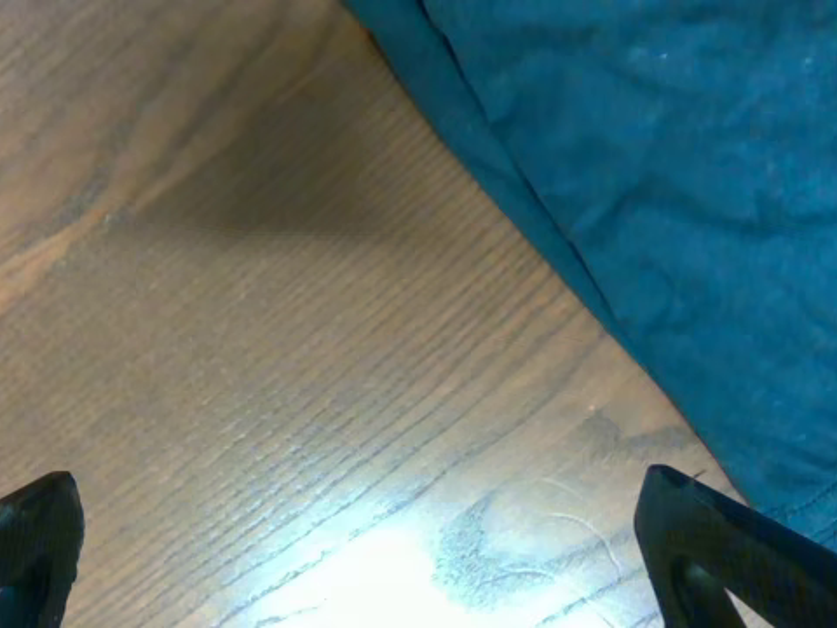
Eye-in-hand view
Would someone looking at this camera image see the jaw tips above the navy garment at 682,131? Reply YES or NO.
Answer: NO
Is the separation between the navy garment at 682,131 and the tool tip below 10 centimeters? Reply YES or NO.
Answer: NO
